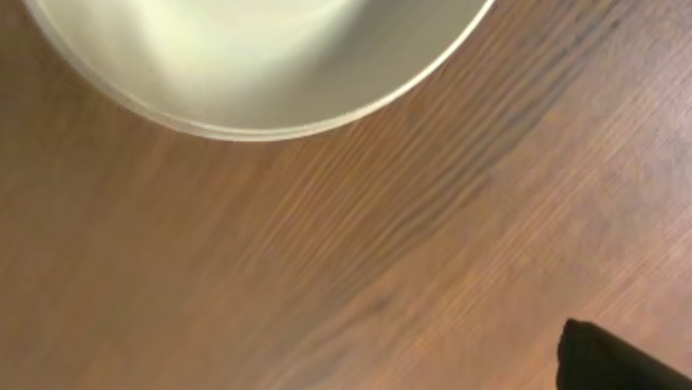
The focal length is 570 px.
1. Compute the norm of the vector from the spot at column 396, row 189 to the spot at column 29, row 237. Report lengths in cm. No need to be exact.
Just about 20 cm.
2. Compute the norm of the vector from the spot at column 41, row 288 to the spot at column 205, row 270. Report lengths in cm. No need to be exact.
Just about 10 cm.
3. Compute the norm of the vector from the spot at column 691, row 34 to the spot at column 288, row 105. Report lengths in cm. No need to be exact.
Just about 16 cm.
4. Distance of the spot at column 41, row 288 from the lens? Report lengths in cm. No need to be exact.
I'd say 31 cm.
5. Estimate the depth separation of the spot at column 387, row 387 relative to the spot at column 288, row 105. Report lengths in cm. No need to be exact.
The spot at column 387, row 387 sits 5 cm further back.
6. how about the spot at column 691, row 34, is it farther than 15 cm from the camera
yes
